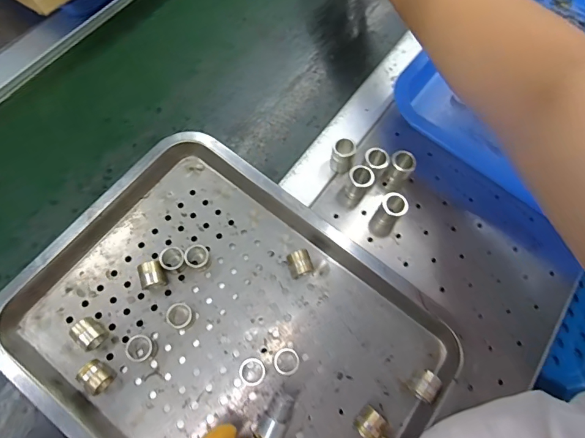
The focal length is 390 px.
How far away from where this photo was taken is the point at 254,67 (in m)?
0.456

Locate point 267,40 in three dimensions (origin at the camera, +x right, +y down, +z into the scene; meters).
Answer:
(-0.030, -0.214, 0.471)

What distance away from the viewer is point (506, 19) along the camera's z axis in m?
0.280

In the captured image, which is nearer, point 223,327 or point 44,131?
point 223,327

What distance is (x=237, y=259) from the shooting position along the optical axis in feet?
1.175

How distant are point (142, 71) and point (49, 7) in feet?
0.327

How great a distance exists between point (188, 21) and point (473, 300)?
44.1 cm

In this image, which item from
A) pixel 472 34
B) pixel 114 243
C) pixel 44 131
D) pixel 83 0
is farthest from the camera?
pixel 83 0

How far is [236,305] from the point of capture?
13.57 inches

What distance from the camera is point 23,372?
300 mm

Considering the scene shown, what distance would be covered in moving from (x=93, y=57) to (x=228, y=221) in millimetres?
262

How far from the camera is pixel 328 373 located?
0.329m

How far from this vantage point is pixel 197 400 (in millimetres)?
314

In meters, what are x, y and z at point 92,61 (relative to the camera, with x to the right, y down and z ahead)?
(-0.226, -0.178, 0.444)

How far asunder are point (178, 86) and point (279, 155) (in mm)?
145

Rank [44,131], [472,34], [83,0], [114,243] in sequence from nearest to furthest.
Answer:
1. [472,34]
2. [114,243]
3. [44,131]
4. [83,0]

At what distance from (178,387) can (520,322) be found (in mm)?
305

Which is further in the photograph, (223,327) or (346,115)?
(346,115)

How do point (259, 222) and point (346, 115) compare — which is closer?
point (259, 222)

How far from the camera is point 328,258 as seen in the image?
0.360 metres

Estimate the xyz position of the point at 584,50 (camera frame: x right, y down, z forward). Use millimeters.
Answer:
(190, -110, 256)

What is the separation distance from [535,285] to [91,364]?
0.395m

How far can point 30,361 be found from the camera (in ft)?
1.012
